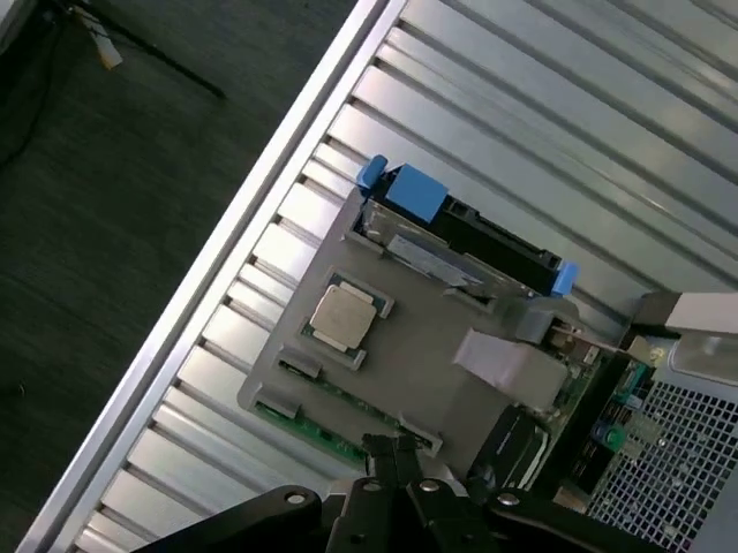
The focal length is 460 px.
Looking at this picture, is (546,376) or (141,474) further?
(141,474)

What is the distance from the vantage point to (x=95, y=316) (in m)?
1.190

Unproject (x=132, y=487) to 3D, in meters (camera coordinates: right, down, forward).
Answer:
(-0.194, 0.170, 0.370)

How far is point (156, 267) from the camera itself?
1.199 meters

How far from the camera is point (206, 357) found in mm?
376

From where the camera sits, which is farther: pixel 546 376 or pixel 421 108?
pixel 421 108

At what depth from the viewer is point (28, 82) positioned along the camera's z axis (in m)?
1.226

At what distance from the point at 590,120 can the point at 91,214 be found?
1.241 m

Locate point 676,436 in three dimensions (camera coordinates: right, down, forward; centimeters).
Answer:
(19.6, 9.8, 28.6)

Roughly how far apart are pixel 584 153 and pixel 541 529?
0.372 metres

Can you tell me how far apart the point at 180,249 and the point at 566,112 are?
1055mm

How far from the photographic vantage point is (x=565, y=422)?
29.8 cm

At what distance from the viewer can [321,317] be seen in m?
0.359

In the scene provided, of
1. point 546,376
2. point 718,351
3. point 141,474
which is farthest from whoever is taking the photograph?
point 141,474

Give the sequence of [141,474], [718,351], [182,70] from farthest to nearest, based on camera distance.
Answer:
[182,70] → [141,474] → [718,351]

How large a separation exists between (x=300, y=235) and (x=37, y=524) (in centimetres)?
31.8

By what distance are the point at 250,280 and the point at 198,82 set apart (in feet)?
3.403

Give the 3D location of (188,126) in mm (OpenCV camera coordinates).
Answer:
(-487, -423, 1224)

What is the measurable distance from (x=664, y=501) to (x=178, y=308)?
368 mm

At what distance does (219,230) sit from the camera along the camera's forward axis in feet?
1.248

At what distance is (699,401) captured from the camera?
0.283 meters

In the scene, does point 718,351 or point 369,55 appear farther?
point 369,55

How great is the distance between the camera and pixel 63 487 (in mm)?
367
